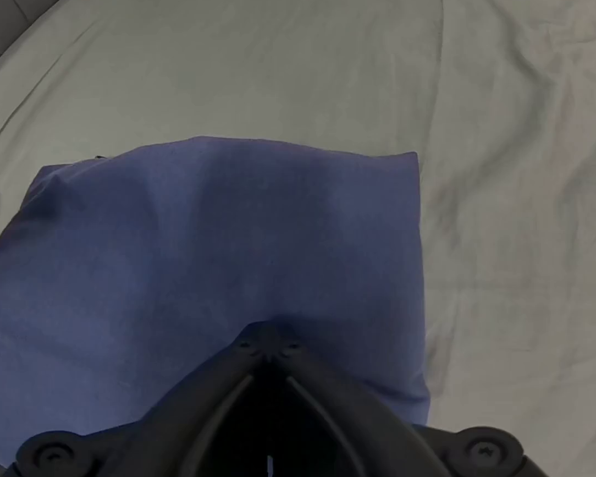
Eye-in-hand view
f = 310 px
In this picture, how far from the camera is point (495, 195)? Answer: 0.143 meters
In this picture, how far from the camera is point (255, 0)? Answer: 0.257 meters
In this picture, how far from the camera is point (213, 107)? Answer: 0.197 meters
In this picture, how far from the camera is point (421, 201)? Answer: 0.148 meters
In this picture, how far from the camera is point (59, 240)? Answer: 0.136 meters
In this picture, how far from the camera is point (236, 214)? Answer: 0.132 meters
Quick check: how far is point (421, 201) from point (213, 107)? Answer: 0.149 meters
